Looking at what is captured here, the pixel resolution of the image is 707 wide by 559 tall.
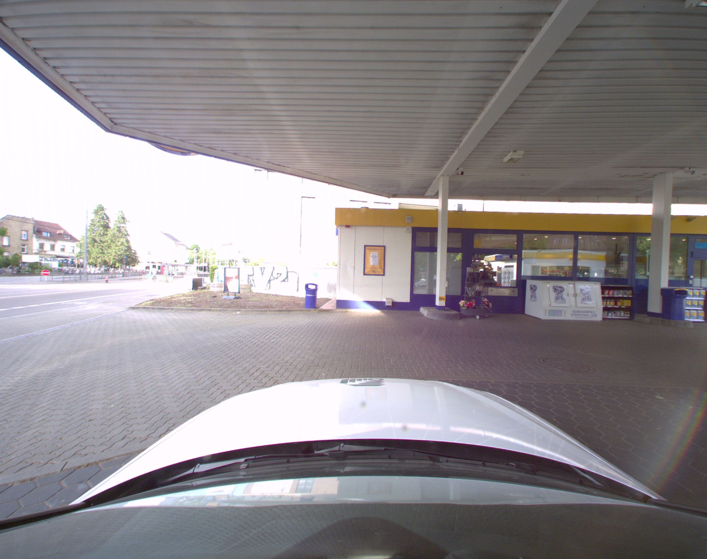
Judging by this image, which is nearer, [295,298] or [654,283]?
[654,283]

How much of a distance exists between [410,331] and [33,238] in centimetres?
9544

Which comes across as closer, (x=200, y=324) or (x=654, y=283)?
(x=200, y=324)

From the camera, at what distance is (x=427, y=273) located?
9376 mm

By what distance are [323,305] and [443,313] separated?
189 inches

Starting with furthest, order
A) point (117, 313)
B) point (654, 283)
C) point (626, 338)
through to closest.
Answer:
point (117, 313)
point (654, 283)
point (626, 338)

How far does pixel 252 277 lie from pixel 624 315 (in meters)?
19.3

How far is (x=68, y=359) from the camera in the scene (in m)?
4.91

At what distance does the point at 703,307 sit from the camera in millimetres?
8490

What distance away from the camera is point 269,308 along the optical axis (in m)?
9.97

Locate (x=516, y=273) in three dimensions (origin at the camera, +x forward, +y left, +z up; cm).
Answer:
(910, -544, 16)

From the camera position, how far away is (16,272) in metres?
36.0

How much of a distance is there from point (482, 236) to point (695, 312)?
270 inches

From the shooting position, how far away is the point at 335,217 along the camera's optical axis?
30.4 ft

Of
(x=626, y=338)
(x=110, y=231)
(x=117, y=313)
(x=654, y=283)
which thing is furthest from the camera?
(x=110, y=231)

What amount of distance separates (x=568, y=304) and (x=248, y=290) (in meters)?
17.7

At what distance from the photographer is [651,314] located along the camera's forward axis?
838cm

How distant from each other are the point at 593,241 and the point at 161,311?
704 inches

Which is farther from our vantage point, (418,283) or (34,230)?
(34,230)

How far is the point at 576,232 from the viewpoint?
30.0ft

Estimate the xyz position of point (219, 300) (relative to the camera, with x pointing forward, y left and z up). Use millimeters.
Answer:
(12377, 6492, -1027)

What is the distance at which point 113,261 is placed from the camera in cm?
6232

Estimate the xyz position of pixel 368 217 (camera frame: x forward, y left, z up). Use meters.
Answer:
(9.27, -0.33, 2.08)
